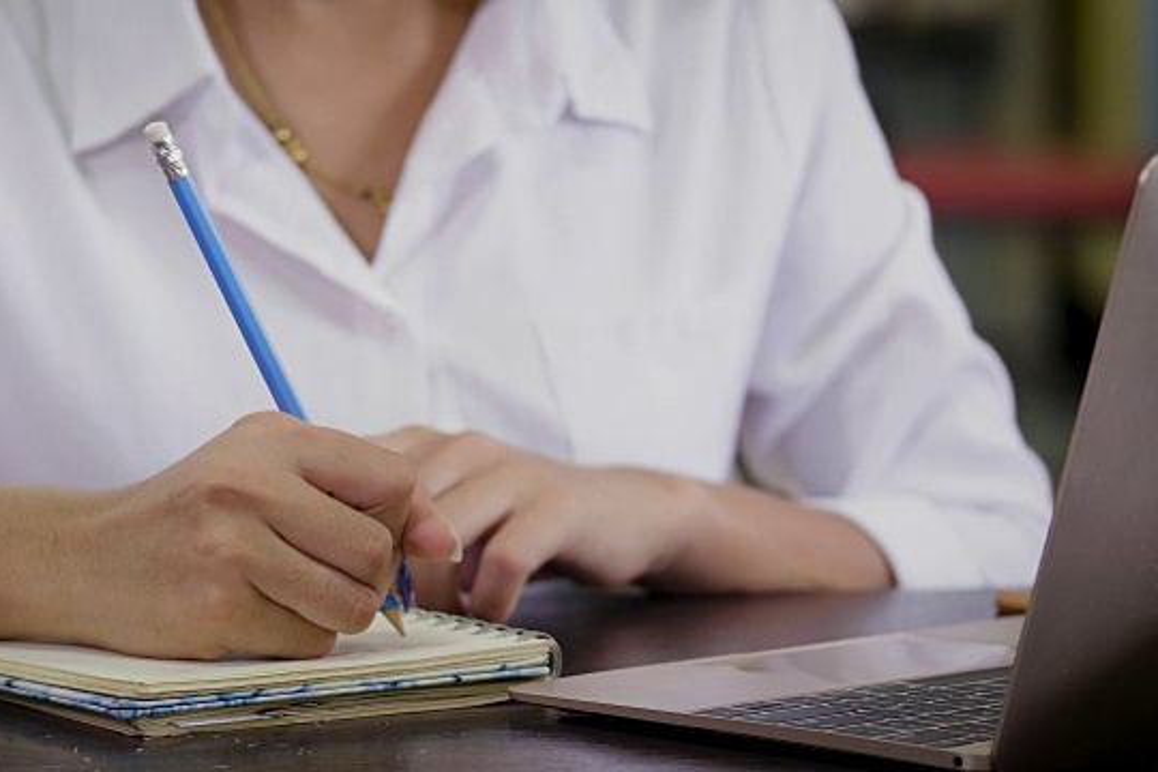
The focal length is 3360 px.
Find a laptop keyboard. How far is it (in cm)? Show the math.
Position in the image: (893, 710)
Edge pixels: (698, 715), (1002, 704)
Size in the image = sqrt((1002 - 698)^2 + (715 - 704)^2) = 304 px
Actual size: about 8.5 cm
Distance from the camera = focal length * actual size / size in the image = 3360 * 8.5 / 304 = 93.9 cm
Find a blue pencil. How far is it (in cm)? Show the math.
Position in the image: (247, 314)
Edge pixels: (149, 125), (402, 631)
Size in the image = sqrt((402 - 149)^2 + (631 - 125)^2) = 566 px
Actual size: about 17.6 cm
Distance from the camera = focal length * actual size / size in the image = 3360 * 17.6 / 566 = 104.5 cm
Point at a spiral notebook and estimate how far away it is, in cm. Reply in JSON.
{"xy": [243, 687], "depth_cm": 95.1}
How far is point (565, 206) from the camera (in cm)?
145.0
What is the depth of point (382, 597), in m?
1.002
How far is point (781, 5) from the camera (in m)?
1.545
